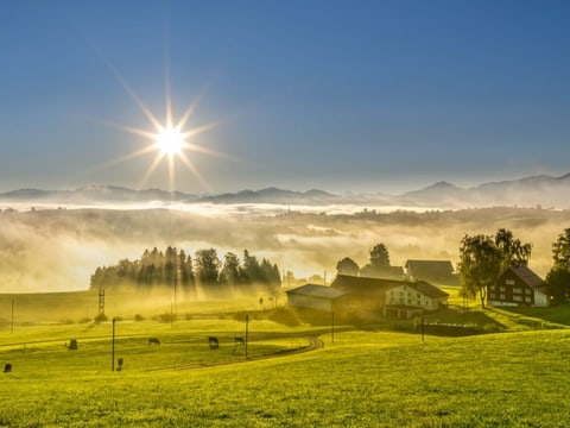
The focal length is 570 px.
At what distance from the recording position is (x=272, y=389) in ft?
117

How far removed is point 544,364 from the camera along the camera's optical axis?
39.8 metres

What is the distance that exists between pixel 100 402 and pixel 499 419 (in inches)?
870

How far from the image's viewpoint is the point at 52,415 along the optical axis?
101ft

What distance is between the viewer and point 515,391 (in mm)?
31643

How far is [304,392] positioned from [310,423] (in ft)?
24.1

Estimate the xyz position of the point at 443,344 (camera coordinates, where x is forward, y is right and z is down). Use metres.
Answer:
(52.72, 14.71, 12.07)

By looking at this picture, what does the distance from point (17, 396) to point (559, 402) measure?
109 ft

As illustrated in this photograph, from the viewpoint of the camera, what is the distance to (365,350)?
57522mm

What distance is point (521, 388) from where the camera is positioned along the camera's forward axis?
107ft

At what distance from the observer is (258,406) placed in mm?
30775

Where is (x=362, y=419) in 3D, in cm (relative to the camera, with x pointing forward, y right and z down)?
(2680, 366, 964)

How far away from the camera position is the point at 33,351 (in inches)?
3126

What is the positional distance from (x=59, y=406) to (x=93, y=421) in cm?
567

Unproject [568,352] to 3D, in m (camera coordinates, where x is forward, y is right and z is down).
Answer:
(43.54, 21.77, 10.65)

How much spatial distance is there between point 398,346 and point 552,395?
82.2 ft

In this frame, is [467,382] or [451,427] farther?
[467,382]

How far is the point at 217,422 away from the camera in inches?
1075

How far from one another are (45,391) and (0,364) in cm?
3388

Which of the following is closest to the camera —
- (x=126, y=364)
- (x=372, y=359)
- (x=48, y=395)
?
(x=48, y=395)

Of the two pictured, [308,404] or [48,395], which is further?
[48,395]

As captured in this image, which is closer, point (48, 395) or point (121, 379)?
point (48, 395)

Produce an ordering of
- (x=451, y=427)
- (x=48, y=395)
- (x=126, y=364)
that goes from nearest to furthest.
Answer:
(x=451, y=427)
(x=48, y=395)
(x=126, y=364)
